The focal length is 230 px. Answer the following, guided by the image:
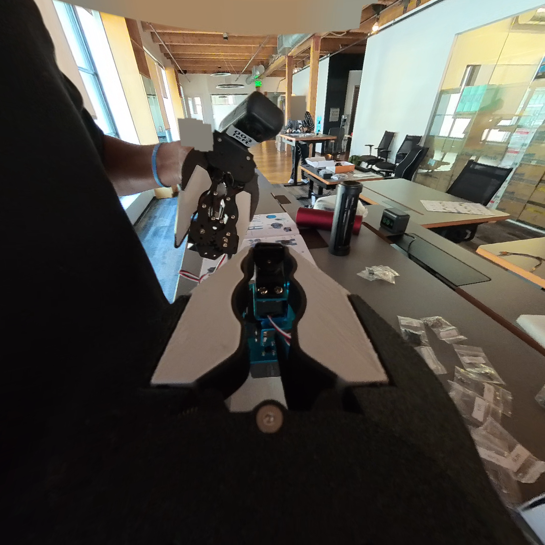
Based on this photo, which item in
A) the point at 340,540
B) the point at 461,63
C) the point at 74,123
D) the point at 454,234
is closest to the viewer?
the point at 340,540

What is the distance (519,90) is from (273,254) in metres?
5.221

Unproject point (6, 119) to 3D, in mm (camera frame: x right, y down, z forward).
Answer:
(-185, -106, 159)

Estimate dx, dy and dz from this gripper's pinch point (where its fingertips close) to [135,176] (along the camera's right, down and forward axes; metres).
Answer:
(-0.229, -0.145, 0.231)

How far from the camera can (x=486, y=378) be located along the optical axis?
1.058ft

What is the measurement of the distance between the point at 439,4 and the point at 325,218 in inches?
241.48

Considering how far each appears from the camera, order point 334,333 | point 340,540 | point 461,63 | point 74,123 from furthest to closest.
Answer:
point 461,63 > point 74,123 > point 334,333 > point 340,540

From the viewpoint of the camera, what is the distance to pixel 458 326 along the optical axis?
1.319 ft

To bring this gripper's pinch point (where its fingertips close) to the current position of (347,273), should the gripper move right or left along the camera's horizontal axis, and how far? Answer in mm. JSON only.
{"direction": "right", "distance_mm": 177}

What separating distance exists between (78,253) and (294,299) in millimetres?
216

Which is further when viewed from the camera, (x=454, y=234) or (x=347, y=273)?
(x=454, y=234)

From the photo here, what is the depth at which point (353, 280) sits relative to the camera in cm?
51.7

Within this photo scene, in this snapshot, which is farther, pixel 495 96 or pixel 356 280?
pixel 495 96

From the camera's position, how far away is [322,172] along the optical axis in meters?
3.063

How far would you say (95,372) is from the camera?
0.221m

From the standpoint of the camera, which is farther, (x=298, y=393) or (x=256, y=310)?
(x=298, y=393)

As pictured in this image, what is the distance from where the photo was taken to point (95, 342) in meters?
0.224

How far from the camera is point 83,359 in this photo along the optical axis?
212mm

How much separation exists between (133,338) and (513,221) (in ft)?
16.258

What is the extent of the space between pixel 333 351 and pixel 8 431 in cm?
24.0

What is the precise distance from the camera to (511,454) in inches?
9.83

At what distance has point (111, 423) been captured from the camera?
5.4cm

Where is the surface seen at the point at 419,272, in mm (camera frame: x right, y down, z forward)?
(346, 1, 538)

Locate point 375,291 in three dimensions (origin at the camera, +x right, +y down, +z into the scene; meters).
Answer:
(0.219, 0.039, 0.485)

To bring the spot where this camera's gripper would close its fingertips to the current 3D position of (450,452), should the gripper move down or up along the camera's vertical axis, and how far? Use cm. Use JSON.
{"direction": "down", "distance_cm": 5.4}

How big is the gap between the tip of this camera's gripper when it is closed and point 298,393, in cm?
15.5

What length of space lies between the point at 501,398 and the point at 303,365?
1.295ft
